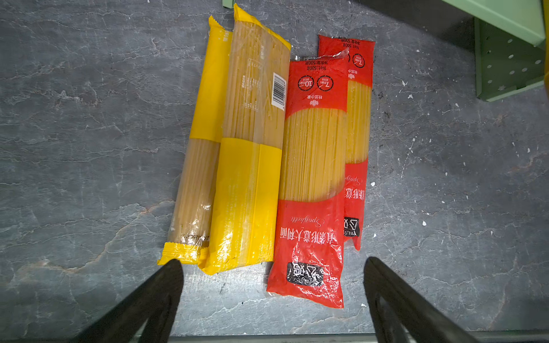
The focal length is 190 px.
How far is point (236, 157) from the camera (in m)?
0.200
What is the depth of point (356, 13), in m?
0.329
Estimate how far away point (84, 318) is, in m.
0.196
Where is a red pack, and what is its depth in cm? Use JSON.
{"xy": [307, 266], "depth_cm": 21.4}
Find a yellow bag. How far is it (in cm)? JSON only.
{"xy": [250, 153], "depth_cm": 20.7}
